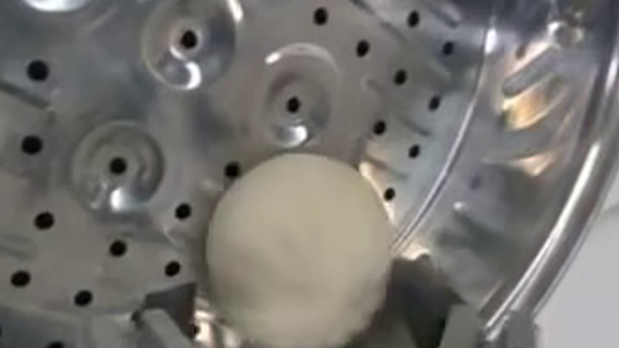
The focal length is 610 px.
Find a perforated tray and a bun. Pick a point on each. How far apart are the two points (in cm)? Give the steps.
Perforated tray: pixel (48, 84), depth: about 19.6 cm
Bun: pixel (300, 256), depth: about 23.3 cm
Gap across the image: about 10.2 cm
Depth gap = 23.3 - 19.6 = 3.7 cm
Straight-line distance = sqrt(gap across the image^2 + depth gap^2) = sqrt(10.2^2 + 3.7^2) = 10.9 cm
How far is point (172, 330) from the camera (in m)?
0.176
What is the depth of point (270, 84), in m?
0.233
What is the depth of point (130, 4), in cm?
20.1
